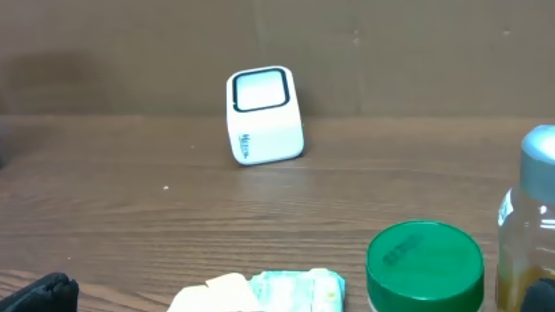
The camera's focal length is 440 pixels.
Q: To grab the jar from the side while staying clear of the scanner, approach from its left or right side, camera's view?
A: right
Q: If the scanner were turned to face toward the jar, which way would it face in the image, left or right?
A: right
